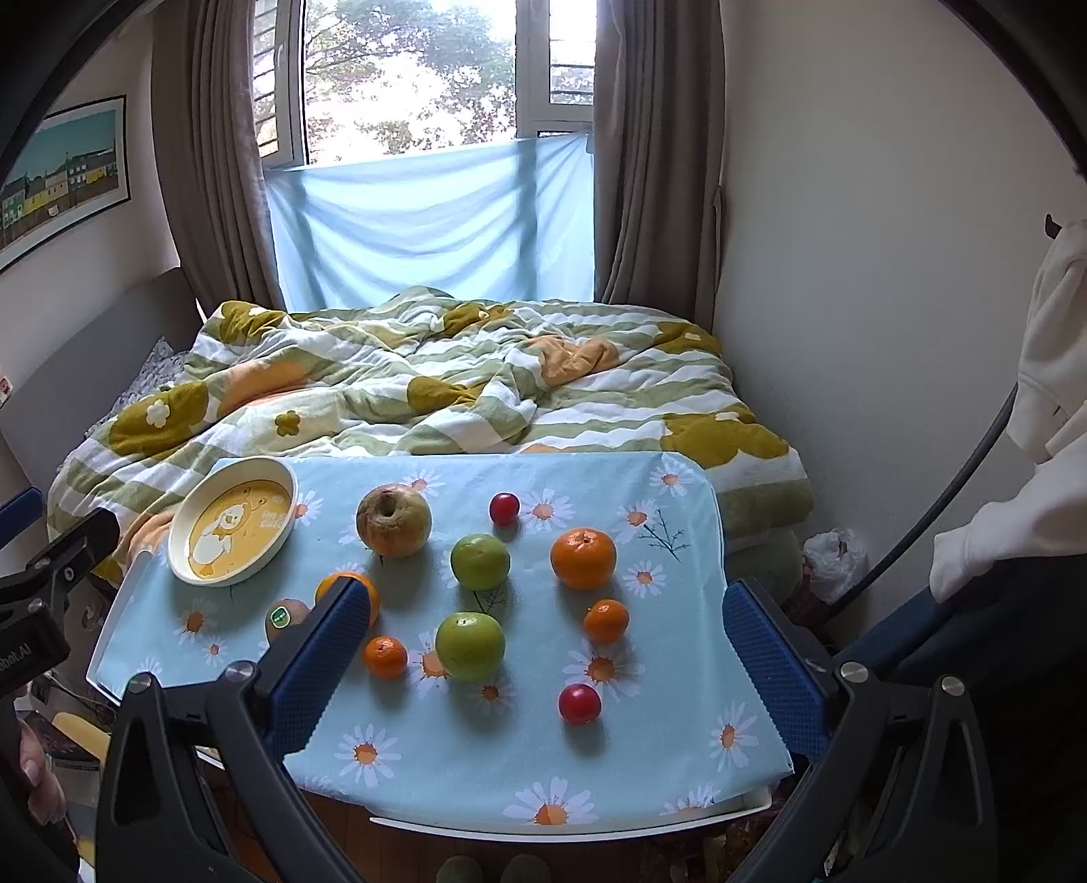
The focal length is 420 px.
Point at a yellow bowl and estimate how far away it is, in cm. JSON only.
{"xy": [236, 519], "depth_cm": 40.8}
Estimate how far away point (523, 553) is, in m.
0.40
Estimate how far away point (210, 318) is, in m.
0.95
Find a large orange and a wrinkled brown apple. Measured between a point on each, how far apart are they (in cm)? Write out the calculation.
Large orange: pixel (583, 556), depth ≈ 34.6 cm
Wrinkled brown apple: pixel (394, 513), depth ≈ 36.3 cm
Gap in the image plane ≈ 17.3 cm
Depth gap = 36.3 - 34.6 = 1.7 cm
Straight-line distance = √(gap in the image plane² + depth gap²) = √(17.3² + 1.7²) = 17.4 cm
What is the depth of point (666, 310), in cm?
146.1
